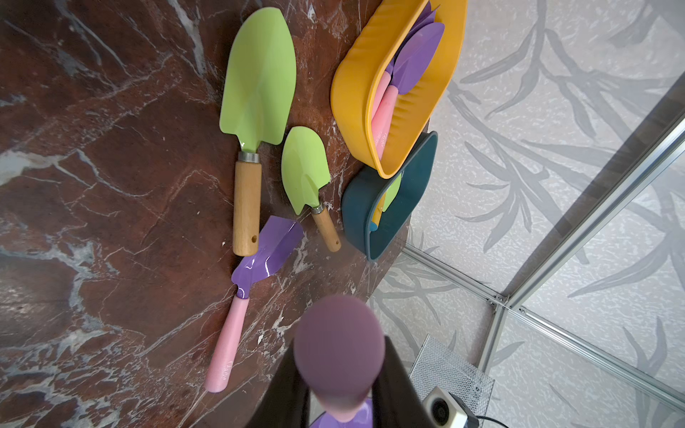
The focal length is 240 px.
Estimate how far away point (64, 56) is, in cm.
11.9
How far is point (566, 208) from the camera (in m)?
0.562
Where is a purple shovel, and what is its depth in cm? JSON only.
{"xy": [282, 234], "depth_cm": 27.9}
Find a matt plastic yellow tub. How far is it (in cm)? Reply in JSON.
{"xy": [365, 63], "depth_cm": 24.0}
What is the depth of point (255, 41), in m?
0.182
